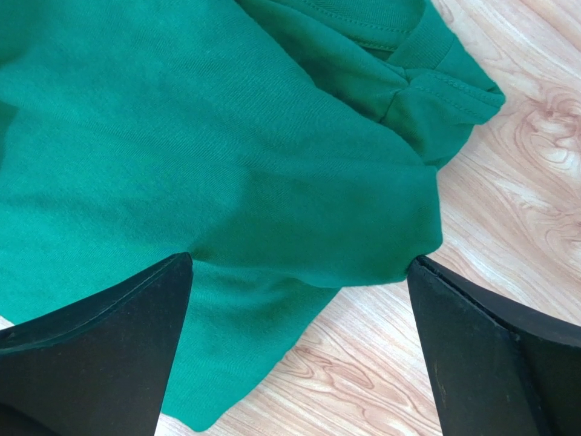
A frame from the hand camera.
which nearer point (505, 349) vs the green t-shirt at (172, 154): point (505, 349)
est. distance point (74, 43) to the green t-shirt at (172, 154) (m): 0.052
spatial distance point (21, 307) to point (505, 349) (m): 0.213
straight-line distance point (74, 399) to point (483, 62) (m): 0.204
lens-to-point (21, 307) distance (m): 0.195
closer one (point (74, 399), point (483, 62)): point (74, 399)
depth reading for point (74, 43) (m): 0.143
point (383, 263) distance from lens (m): 0.169
